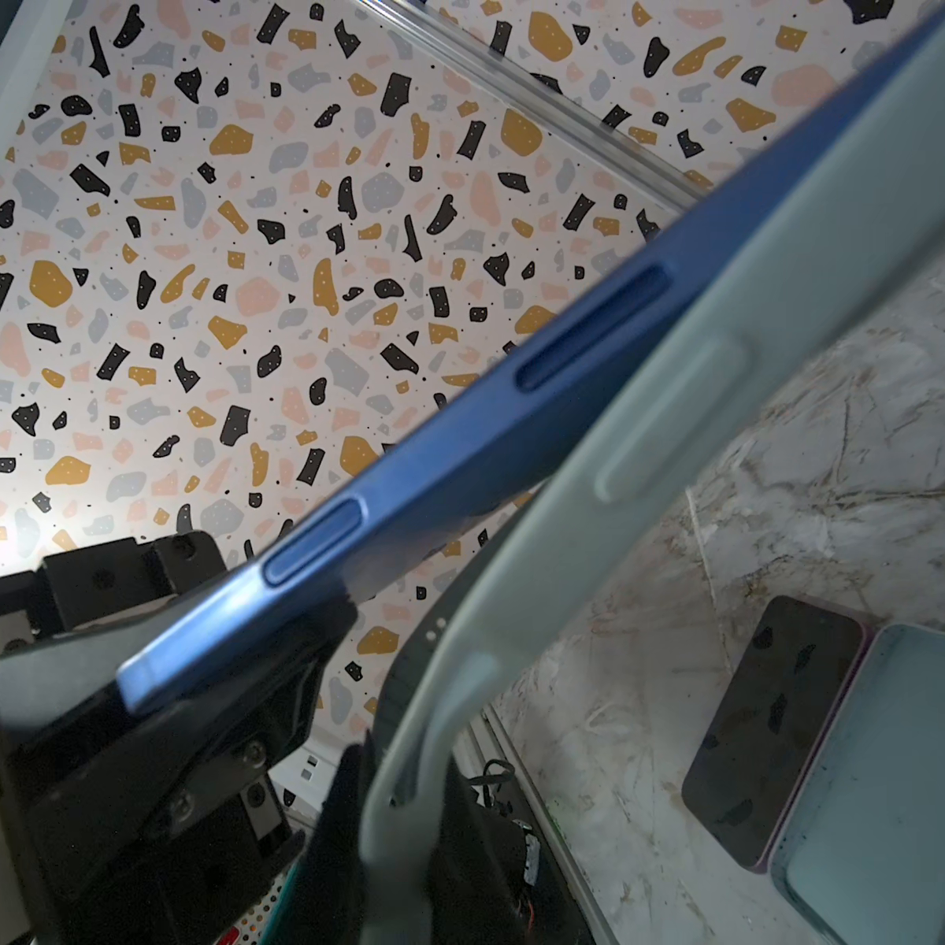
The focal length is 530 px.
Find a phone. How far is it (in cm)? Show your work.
Location: (809, 641)
Opposite edges: (717, 839), (823, 606)
Span in pixels = √((823 − 717)² + (839 − 606)²) = 256 px
Actual span ≈ 14.8 cm
Depth = focal length × actual span / span in pixels = 530 × 14.8 / 256 = 30.6 cm
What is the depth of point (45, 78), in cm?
76.2
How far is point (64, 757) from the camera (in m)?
0.120
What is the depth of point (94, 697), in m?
0.108
